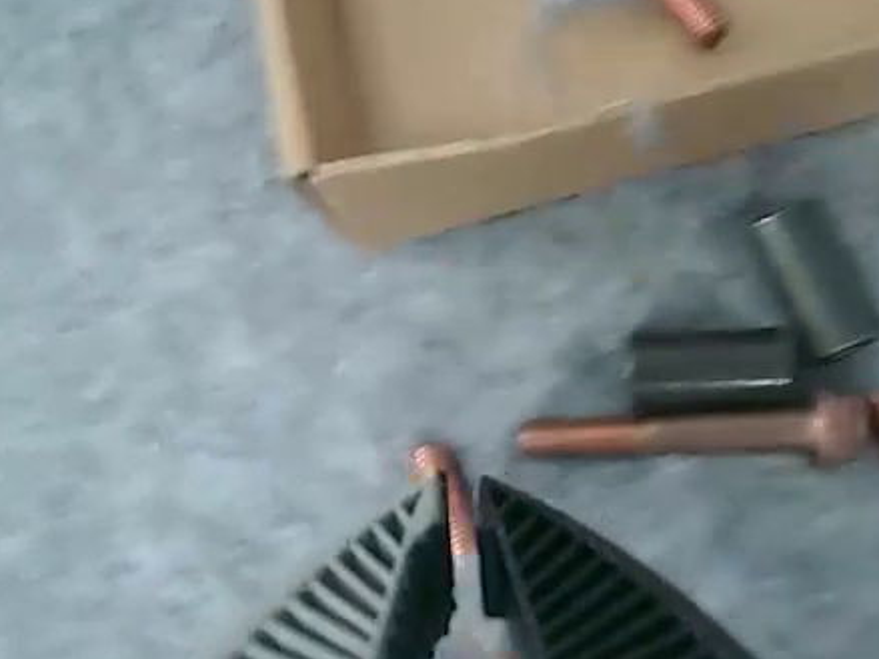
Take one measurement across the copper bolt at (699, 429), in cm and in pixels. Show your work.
Physical size ≈ 7.2 cm
Endpoints: (519, 429), (867, 429)
Size in pixels = 867 - 519 = 348 px
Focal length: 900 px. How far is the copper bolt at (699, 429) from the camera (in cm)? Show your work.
Distance from the camera = focal length · physical size / size in pixels = 900 · 7.2 / 348 = 18.6 cm
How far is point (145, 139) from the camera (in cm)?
22.3
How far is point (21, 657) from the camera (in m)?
0.211
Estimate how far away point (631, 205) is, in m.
0.203
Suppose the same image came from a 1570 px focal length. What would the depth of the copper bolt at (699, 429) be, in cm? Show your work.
Distance from the camera = focal length · physical size / size in pixels = 1570 · 7.2 / 348 = 32.5 cm
